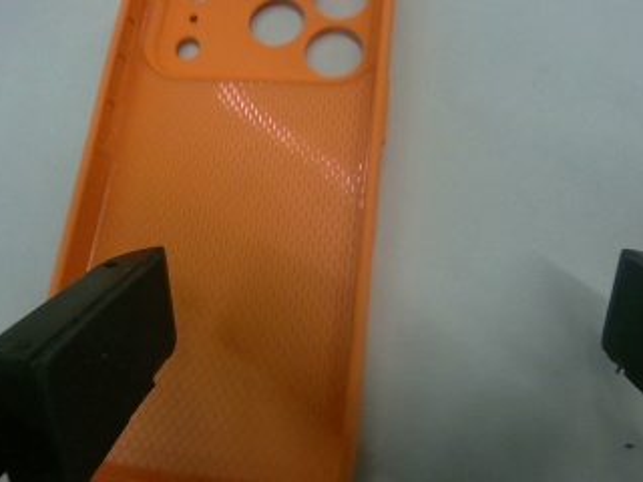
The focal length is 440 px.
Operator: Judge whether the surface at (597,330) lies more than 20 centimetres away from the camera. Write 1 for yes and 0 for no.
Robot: 0
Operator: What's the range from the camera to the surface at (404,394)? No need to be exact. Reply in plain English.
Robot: The surface at (404,394) sits 10 centimetres from the camera.
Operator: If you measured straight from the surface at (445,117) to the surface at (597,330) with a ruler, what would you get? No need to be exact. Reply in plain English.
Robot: In the real scene, the surface at (445,117) and the surface at (597,330) are separated by 7 centimetres, point to point.
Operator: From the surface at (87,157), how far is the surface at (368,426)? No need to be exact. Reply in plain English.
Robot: The surface at (87,157) and the surface at (368,426) sit about 10 centimetres from each other.
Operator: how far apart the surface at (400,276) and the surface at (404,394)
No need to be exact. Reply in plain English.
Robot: Measured in 3D, the distance from the surface at (400,276) to the surface at (404,394) is 3 centimetres.
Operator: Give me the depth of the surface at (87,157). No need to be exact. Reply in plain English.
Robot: The surface at (87,157) has a depth from the camera of 12 centimetres.
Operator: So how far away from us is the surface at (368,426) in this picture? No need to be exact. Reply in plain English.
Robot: The estimated depth of the surface at (368,426) from the camera is 10 centimetres.
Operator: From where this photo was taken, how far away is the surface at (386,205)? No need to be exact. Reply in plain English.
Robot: The surface at (386,205) is at a depth of 11 centimetres.
